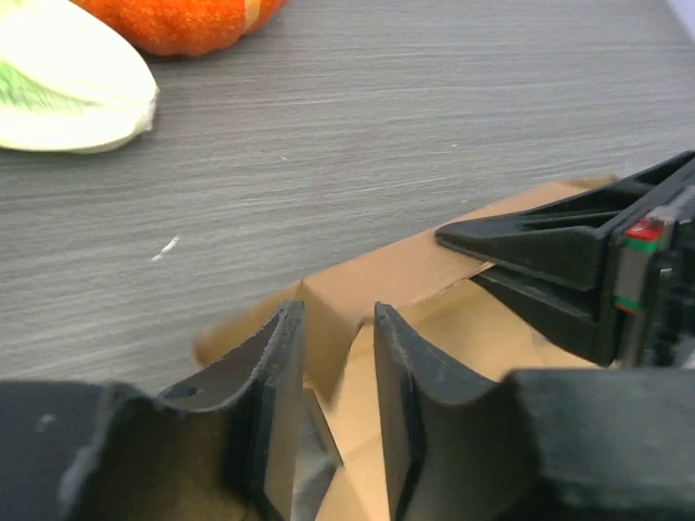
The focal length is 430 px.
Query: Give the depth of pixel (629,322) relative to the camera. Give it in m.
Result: 0.147 metres
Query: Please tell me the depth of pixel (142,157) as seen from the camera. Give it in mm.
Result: 305 millimetres
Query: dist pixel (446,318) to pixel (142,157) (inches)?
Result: 9.7 inches
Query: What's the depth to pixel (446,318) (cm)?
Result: 30.5 centimetres
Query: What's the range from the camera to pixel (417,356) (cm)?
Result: 9.7 centimetres
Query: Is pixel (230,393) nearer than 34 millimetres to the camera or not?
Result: no
